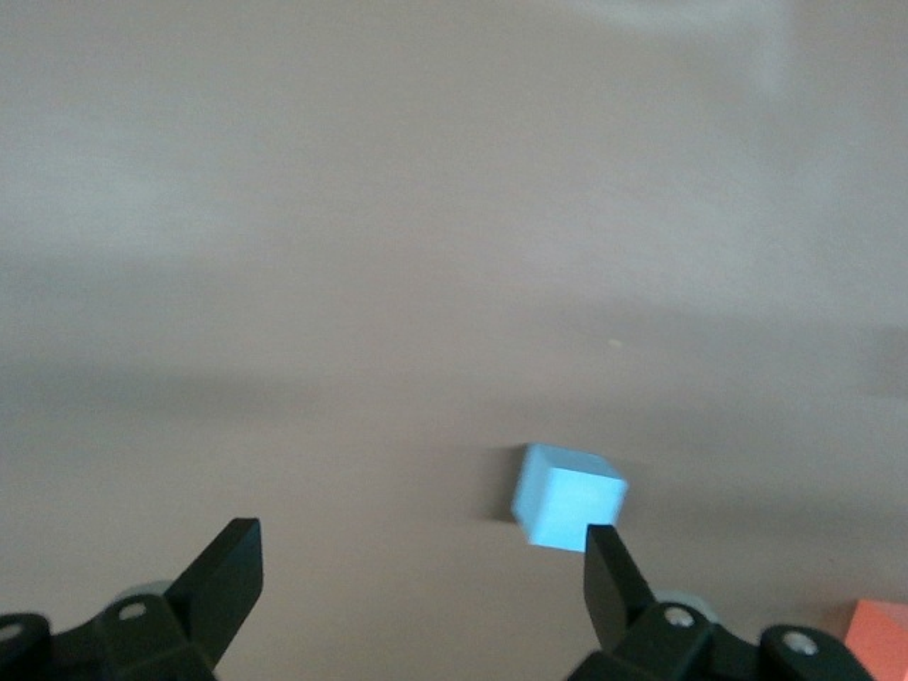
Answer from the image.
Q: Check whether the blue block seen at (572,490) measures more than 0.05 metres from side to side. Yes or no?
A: yes
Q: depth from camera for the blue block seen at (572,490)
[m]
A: 0.395
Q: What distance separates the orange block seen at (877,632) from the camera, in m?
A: 0.479
